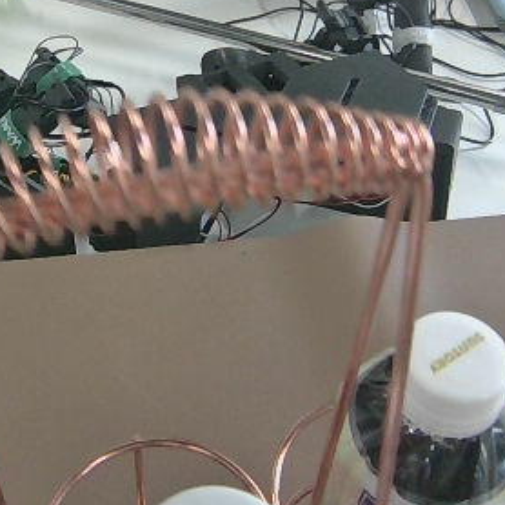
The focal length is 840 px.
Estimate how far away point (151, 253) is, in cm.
55.7
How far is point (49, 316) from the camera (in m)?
0.517
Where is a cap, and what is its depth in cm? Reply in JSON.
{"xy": [462, 360], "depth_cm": 22.8}
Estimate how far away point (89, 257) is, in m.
0.556
